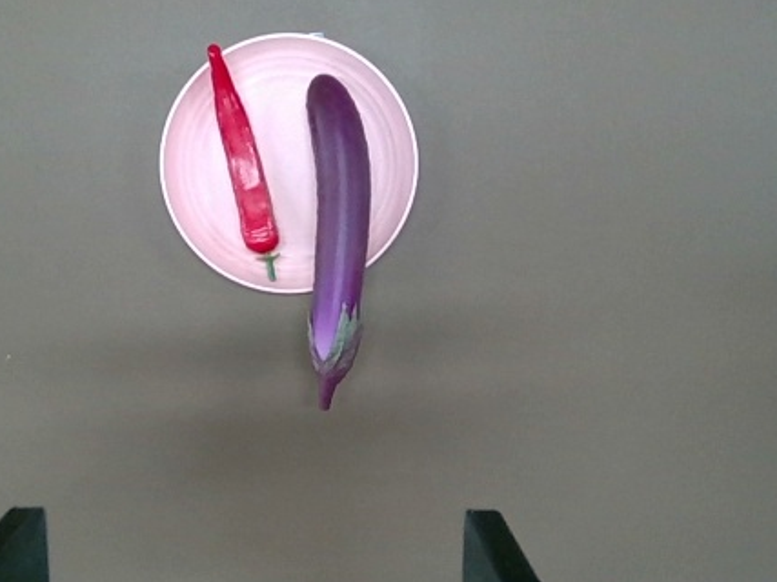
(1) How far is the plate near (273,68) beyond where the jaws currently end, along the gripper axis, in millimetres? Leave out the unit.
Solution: 402
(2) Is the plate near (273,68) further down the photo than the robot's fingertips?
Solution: no
